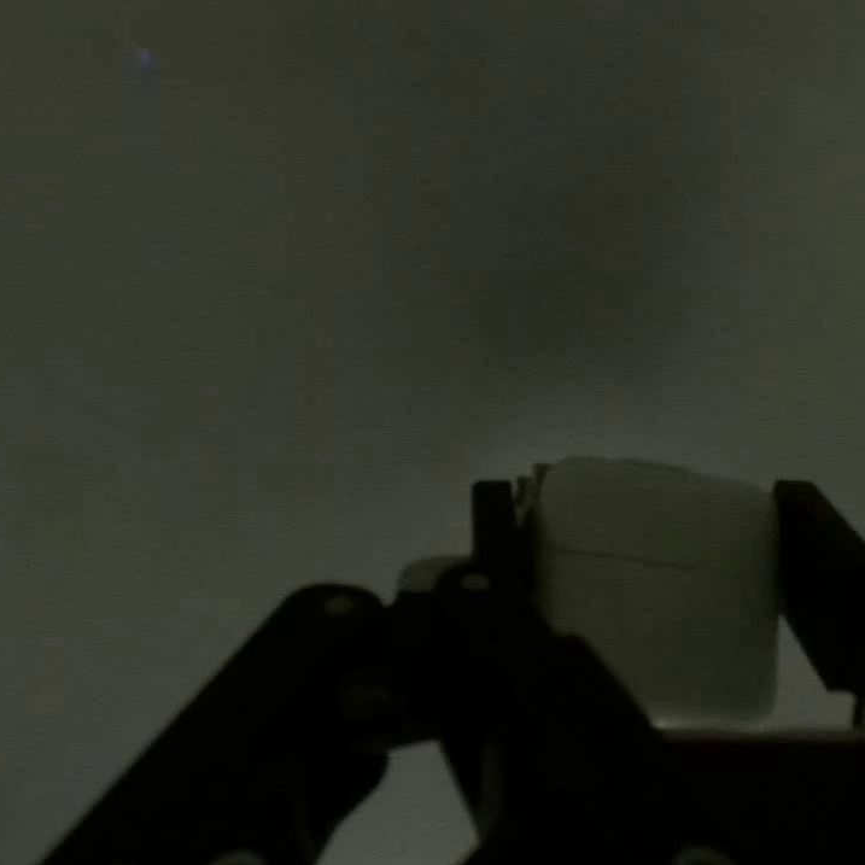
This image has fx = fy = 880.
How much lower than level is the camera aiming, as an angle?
Roughly 66 degrees
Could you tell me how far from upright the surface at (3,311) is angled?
Roughly 90 degrees
